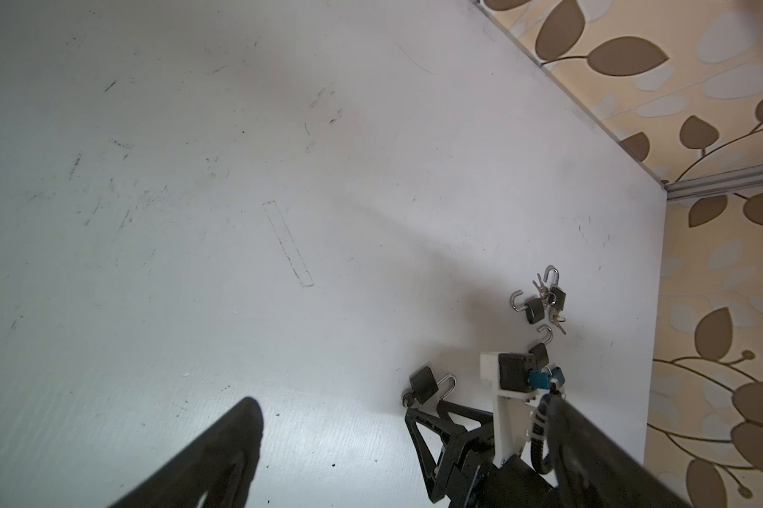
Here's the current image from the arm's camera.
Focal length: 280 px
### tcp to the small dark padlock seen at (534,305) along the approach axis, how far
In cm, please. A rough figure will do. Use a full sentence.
The gripper's remaining advance to be level with the small dark padlock seen at (534,305) is 30 cm.

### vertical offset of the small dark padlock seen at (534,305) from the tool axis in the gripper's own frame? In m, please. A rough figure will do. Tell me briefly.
It's 0.18 m down in the gripper's frame.

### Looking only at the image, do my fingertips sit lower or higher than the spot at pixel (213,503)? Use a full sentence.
The fingertips are higher in the image.

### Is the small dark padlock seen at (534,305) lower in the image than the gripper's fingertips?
No.

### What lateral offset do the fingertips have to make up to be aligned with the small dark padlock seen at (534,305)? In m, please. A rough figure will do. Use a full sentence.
Taken left-right from the claw, the small dark padlock seen at (534,305) is located 0.21 m to the right.

